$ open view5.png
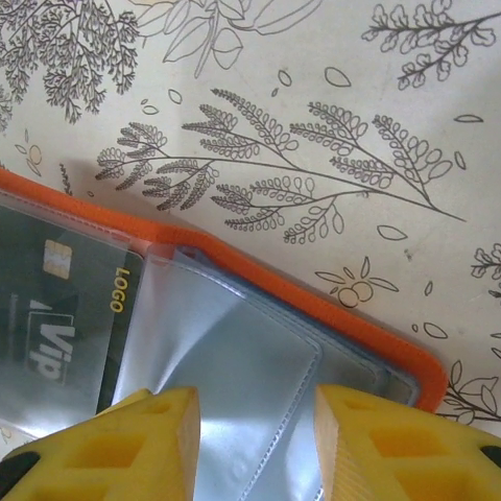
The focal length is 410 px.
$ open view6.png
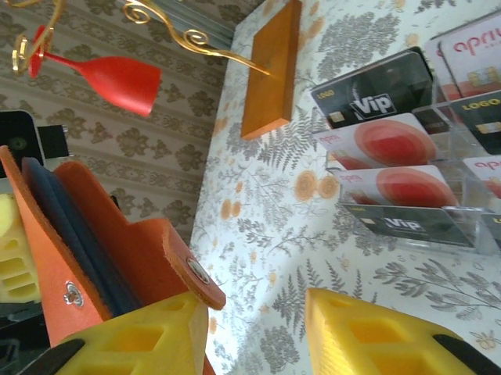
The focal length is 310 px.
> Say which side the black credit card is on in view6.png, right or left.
right
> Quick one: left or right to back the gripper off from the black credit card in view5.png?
right
